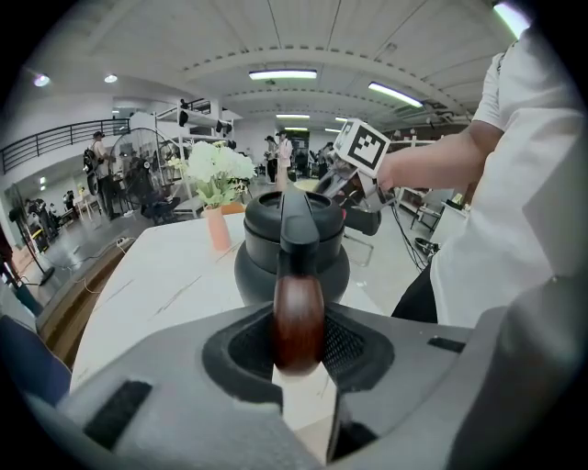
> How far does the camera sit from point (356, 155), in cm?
About 18.0 cm.
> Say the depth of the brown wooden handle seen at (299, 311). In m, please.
About 0.074 m.
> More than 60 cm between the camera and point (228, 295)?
No.
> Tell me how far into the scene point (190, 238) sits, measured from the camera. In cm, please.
About 43.7 cm.
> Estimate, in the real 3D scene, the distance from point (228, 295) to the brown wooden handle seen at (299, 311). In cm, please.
About 25.7 cm.
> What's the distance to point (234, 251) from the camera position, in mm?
About 397 mm.
